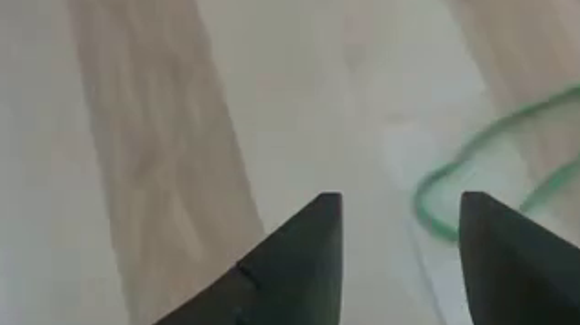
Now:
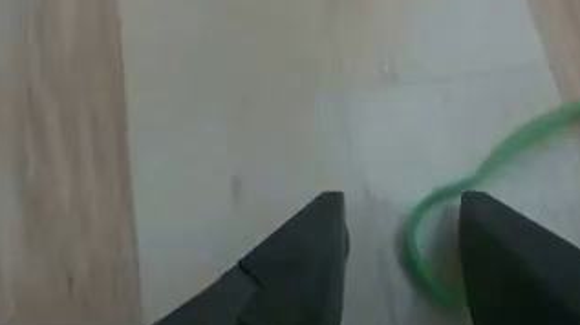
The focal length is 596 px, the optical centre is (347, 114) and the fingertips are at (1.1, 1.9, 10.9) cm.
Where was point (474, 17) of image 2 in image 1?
[439, 70]
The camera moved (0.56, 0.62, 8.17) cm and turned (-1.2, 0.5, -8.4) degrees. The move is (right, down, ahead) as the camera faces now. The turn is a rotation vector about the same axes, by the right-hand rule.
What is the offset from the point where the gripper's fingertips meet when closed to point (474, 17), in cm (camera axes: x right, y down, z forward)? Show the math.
In image 1: (439, 70)
Lens distortion: small
With the camera's turn undone = (439, 70) rotated by (1.2, -0.5, 8.4) degrees = (440, 71)
Disparity in y = 71 − 17 = 54 px
Pixels from centre = 71 − 114 = -43 px
Depth = (focal length × move down − pixels from centre × move ahead) / disparity = (596 × 0.62 − (-43) × 8.17) / 54 = (369.52 − (-351.31)) / 54 = 720.83 / 54 = 13.3 cm
Right of the camera = (x − centre x) × depth / focal length = (474 − 347) × 13.3 / 596 = 2.8 cm
Down from the camera = (y − centre y) × depth / focal length = (17 − 114) × 13.3 / 596 = -2.2 cm
Offset = (right, down, depth) − fingertips = (2.8, -2.2, 13.3) − (1.1, 1.9, 10.9) = (1.7, -4.1, 2.4) cm
Would the fingertips close on that exact spot? no
